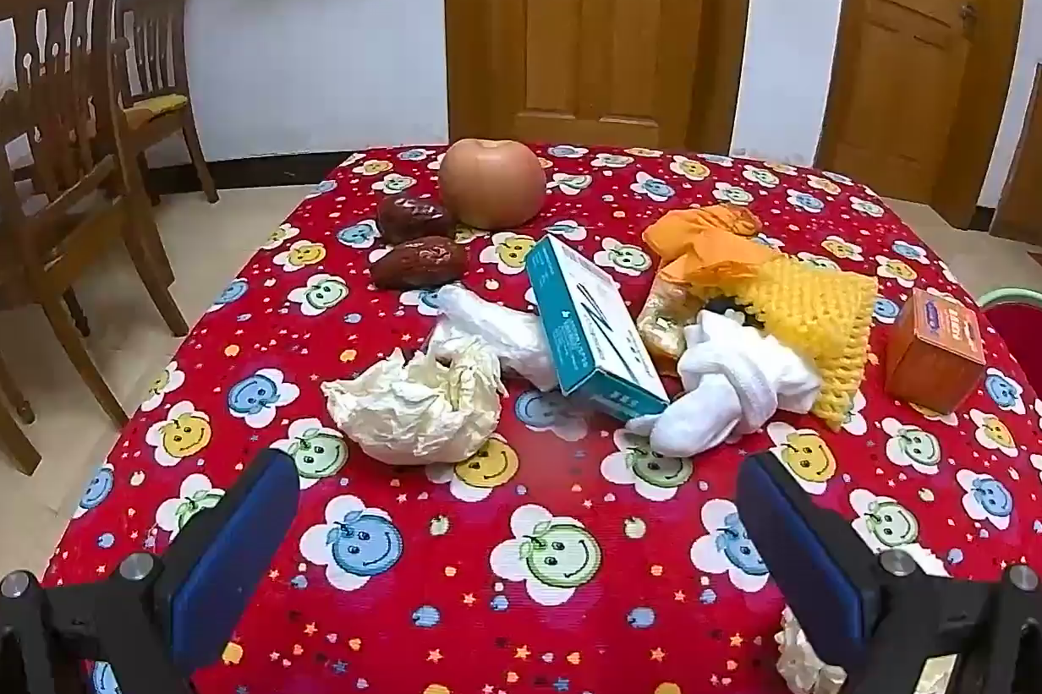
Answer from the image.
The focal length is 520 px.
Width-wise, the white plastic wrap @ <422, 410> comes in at 1.5 inches.
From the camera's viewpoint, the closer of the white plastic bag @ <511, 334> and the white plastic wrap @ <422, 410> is the white plastic wrap.
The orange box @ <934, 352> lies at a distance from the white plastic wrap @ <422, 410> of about 9.7 inches.
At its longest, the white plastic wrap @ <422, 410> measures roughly 2.5 inches.
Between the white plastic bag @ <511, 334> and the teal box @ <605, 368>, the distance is 2.3 inches.
